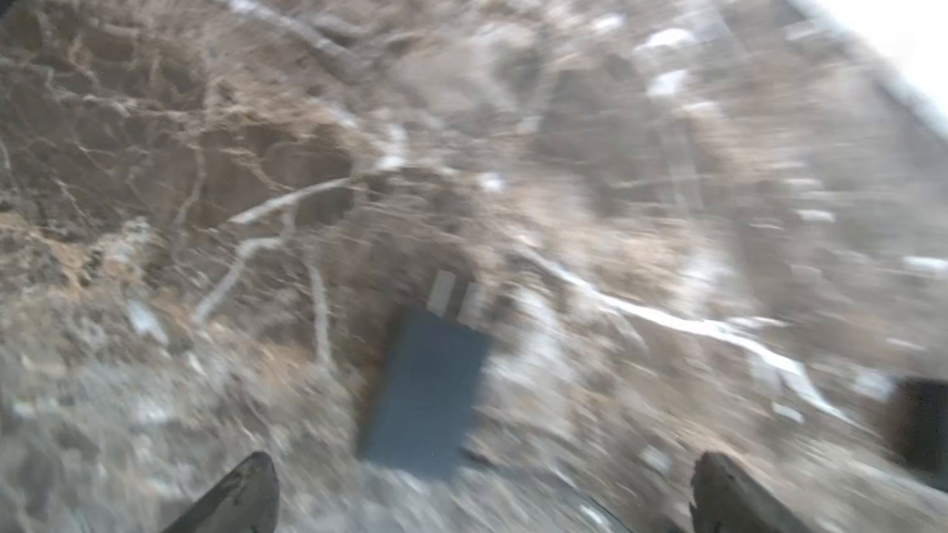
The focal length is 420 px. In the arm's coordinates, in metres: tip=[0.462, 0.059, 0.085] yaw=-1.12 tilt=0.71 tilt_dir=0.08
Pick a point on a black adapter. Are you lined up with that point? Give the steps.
Black adapter: at (426, 391)
Where the gripper would land if it went straight down: (436, 433)
Gap right in the image ~ -0.004 m
Gap up in the image ~ 0.013 m
Image right, in the arm's axes = (cos(yaw), sin(yaw)) = (cos(-1.12), sin(-1.12)) = (0.436, -0.900)
Image up, in the arm's axes = (-sin(yaw), cos(yaw)) = (0.900, 0.436)
Move = gap right * image right + gap up * image up = -0.004 * (0.436, -0.900) + 0.013 * (0.900, 0.436) = (0.010, 0.009) m
Goal = tip + move = (0.462, 0.059) + (0.010, 0.009) = (0.472, 0.068) m
Length of the move = sqrt(0.010**2 + 0.009**2) = 0.013 m
Lined up (within 0.02 m)? 0.013 < 0.02, so yes
